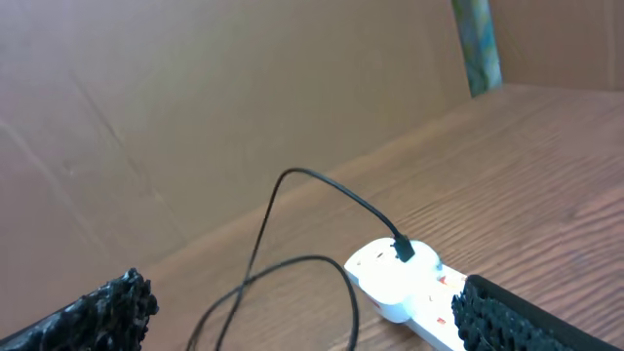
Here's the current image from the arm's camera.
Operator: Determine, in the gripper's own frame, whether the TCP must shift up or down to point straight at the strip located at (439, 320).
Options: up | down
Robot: down
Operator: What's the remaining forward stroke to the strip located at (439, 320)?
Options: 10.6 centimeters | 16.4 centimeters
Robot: 10.6 centimeters
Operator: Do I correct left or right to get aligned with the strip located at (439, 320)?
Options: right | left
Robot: right
